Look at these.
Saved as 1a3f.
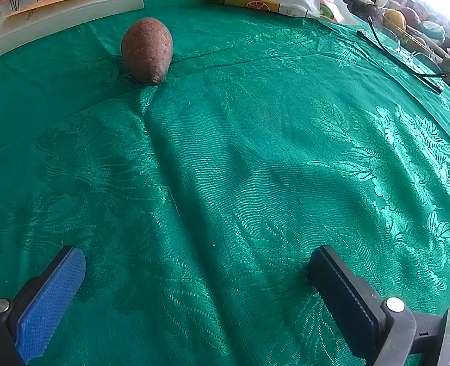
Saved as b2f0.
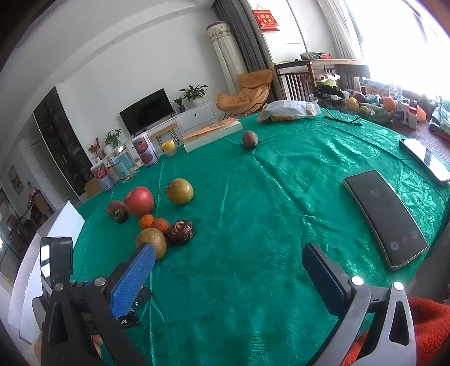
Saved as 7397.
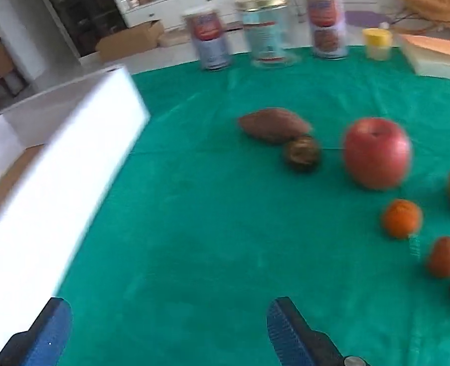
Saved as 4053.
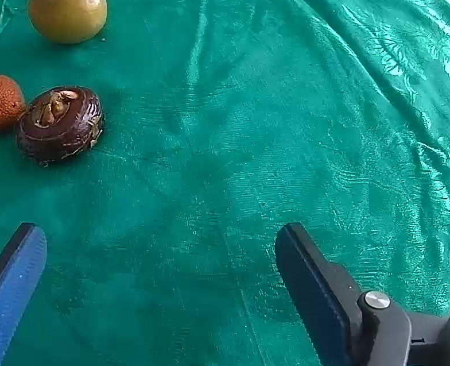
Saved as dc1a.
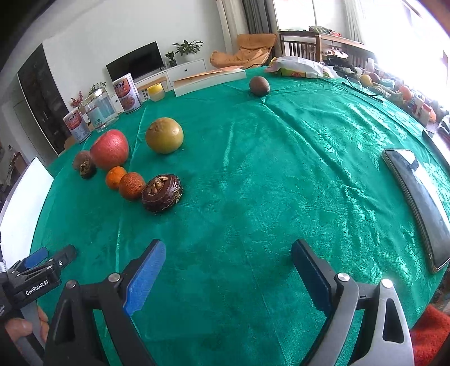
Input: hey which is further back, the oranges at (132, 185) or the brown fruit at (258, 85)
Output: The brown fruit
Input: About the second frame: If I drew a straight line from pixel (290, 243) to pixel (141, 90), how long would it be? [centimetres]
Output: Around 314 cm
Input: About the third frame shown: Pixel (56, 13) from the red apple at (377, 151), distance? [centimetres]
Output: Around 363 cm
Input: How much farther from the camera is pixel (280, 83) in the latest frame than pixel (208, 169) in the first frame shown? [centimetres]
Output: 21 cm
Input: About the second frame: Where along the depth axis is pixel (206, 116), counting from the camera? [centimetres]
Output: Around 269 cm
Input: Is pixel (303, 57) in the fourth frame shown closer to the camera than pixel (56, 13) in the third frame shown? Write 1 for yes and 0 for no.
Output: 1
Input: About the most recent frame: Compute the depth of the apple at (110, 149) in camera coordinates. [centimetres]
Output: Around 20 cm
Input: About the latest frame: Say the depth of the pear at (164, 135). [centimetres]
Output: Around 20 cm
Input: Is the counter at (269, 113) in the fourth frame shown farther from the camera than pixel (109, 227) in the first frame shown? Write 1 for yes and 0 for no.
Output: 1
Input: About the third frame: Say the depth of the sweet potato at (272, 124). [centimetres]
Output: Around 32 cm
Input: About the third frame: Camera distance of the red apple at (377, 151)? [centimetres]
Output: Around 23 cm
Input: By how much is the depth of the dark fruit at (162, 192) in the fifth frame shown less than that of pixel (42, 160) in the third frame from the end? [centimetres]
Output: 9 cm
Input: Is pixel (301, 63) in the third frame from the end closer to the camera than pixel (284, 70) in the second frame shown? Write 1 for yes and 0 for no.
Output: 1
